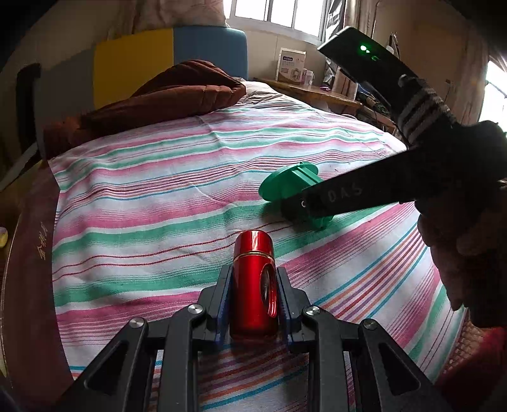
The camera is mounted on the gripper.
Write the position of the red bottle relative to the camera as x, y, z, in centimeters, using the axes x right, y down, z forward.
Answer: (0.1, 3.2, 10.0)
